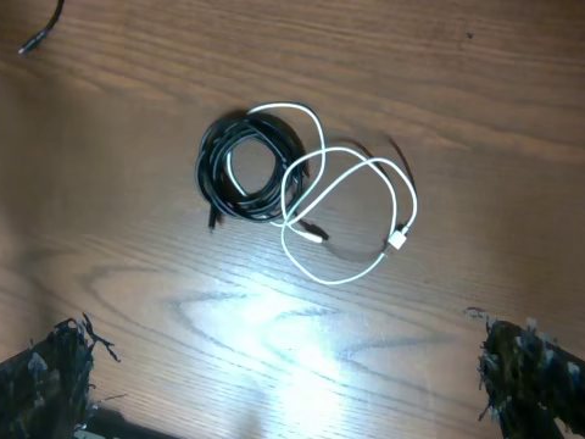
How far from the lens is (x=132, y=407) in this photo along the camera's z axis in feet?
1.523

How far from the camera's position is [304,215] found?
1.305 feet

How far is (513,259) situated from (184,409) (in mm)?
386

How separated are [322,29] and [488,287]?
0.944 ft

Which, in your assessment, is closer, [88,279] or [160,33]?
[160,33]

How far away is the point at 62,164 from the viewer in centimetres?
43.0

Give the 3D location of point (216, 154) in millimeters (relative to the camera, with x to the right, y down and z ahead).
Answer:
(-75, -64, 387)

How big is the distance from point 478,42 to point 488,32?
0.011m

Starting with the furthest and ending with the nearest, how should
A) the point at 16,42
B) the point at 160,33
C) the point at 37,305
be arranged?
the point at 37,305, the point at 16,42, the point at 160,33

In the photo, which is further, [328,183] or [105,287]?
[105,287]

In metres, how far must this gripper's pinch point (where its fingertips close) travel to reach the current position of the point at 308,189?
0.302

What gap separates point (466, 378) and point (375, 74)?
0.307m

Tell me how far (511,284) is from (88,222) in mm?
443

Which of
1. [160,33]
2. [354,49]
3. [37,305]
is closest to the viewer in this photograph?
[354,49]

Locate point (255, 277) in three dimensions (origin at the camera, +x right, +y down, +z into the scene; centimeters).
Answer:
(-3.9, 6.1, 41.5)

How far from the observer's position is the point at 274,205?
15.29 inches

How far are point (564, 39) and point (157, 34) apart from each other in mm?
372

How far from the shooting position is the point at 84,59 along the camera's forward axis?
40.8cm

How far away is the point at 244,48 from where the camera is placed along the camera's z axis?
38.1 centimetres

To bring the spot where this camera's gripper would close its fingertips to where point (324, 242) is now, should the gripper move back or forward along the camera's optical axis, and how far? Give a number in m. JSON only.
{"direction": "forward", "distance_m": 0.303}

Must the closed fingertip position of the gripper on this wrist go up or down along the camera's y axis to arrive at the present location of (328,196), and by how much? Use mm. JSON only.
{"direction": "up", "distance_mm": 57}

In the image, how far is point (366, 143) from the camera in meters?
0.378

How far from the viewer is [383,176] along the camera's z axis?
377 millimetres

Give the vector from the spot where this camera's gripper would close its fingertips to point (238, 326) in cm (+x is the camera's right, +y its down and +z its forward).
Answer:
(-5.5, 8.1, 33.2)

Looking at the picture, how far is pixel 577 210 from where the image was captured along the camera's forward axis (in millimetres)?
359

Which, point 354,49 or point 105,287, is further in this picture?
point 105,287

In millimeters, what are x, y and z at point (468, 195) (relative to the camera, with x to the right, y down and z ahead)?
(162, -22, 371)
